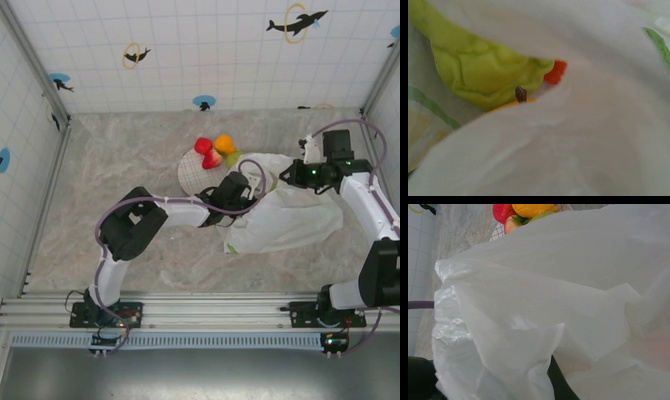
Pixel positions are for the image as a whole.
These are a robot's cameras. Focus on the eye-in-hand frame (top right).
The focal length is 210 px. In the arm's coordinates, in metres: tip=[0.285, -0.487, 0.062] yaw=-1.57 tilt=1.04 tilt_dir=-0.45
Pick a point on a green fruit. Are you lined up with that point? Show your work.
Green fruit: pixel (475, 67)
Going straight down, the gripper lands at: (495, 161)
Gap right in the image ≈ -0.030 m
Gap up in the image ≈ 0.044 m
Image right, in the arm's axes = (cos(yaw), sin(yaw)) = (cos(-1.57), sin(-1.57)) = (0.001, -1.000)
Image up, in the arm's axes = (-sin(yaw), cos(yaw)) = (1.000, 0.001)
Move = gap right × image right + gap up × image up = -0.030 × (0.001, -1.000) + 0.044 × (1.000, 0.001) = (0.044, 0.030) m
Target = tip + move = (0.285, -0.487) + (0.044, 0.030) = (0.329, -0.457) m
Length of the move = √(0.044² + 0.030²) = 0.053 m
Lined up (within 0.02 m)? 0.053 ≥ 0.02, so no
